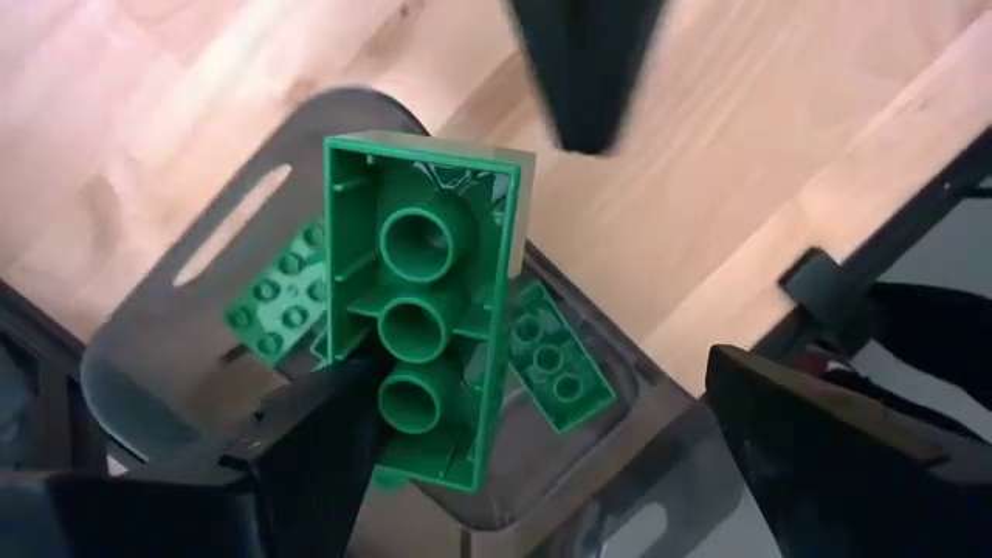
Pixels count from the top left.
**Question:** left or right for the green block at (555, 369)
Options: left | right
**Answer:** right

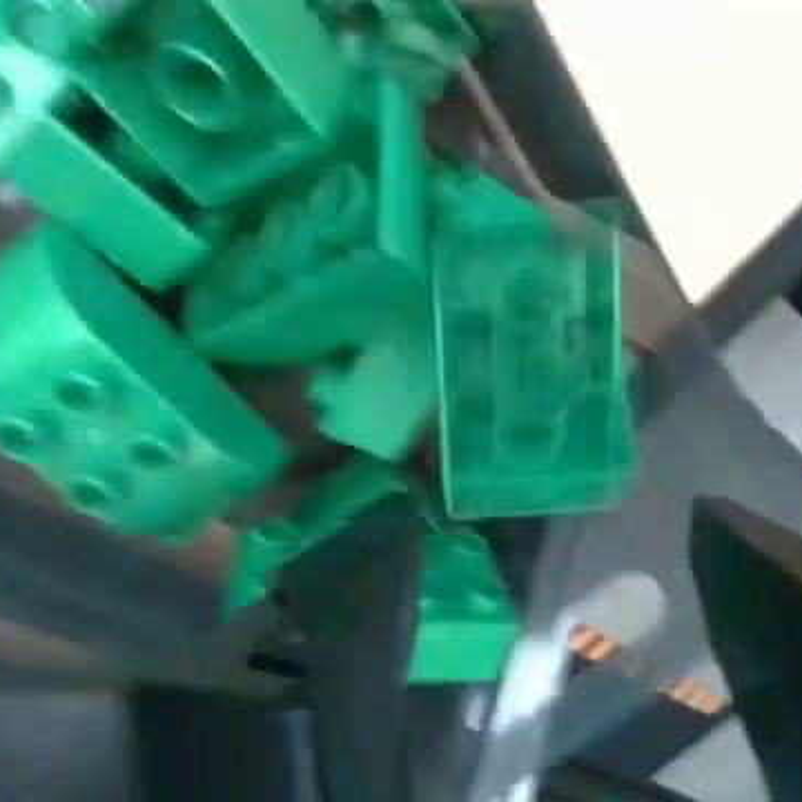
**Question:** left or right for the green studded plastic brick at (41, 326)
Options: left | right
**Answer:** left

